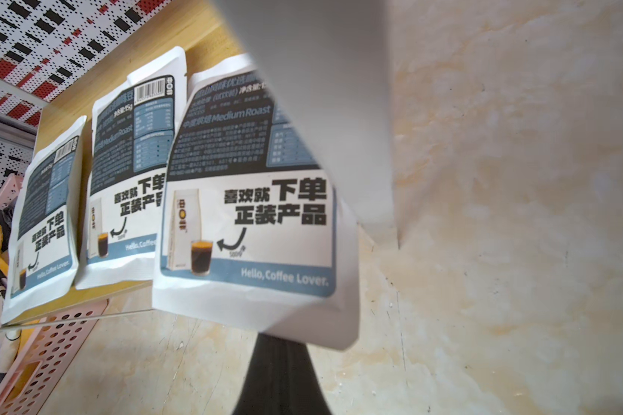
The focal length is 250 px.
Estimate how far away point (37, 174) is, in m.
0.21
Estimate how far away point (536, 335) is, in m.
0.18
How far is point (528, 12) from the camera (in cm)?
23.6
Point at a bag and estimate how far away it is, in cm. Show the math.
Pixel: (138, 113)
Endpoints: (121, 281), (143, 66)
Span in pixels = √((143 - 121)² + (281 - 66)²) = 216 px
True span ≈ 12.6 cm
Depth = focal length × true span / span in pixels = 250 × 12.6 / 216 = 14.6 cm
